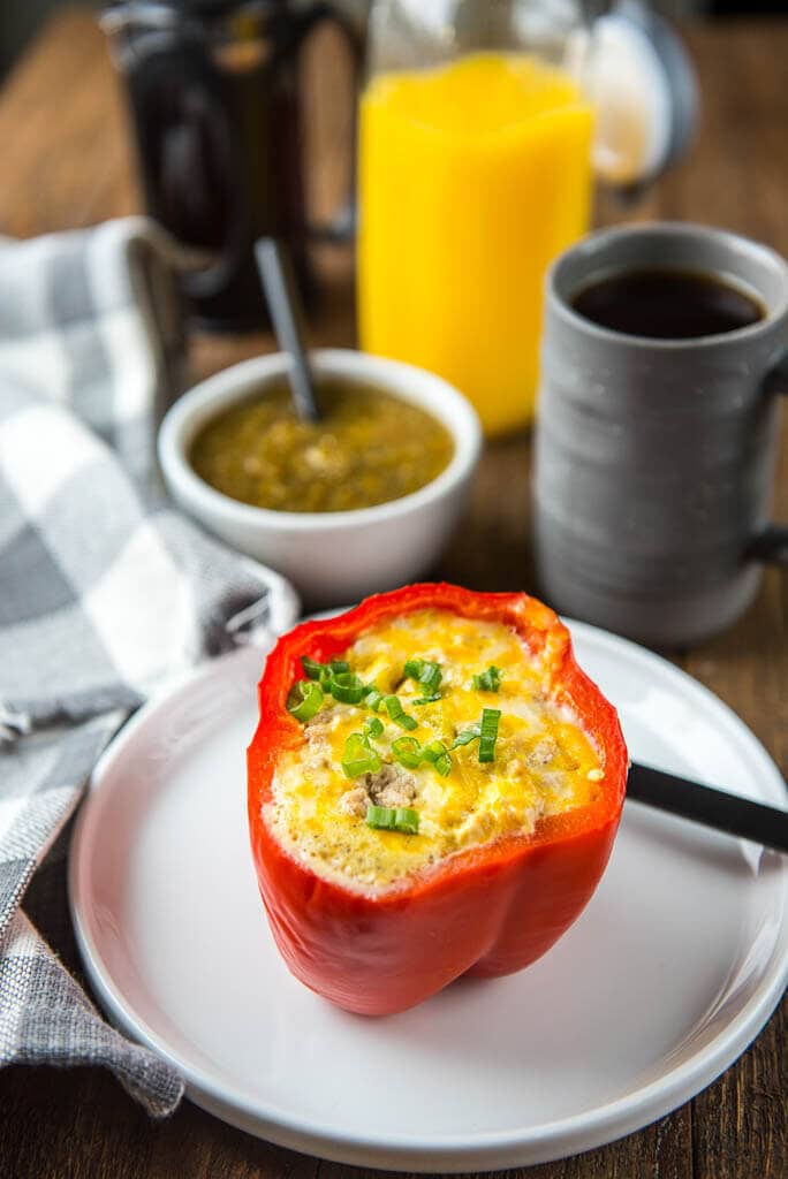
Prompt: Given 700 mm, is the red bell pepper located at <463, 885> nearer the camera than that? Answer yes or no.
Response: yes

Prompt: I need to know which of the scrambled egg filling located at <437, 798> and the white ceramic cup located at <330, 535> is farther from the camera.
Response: The white ceramic cup, it's more distant.

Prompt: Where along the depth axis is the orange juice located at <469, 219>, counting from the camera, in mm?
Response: Depth: 662 mm.

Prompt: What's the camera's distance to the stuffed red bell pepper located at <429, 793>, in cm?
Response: It's 46.2 cm away.

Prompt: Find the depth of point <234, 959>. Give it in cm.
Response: About 49.8 cm from the camera.

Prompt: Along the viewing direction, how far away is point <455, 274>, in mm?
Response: Around 674 mm.

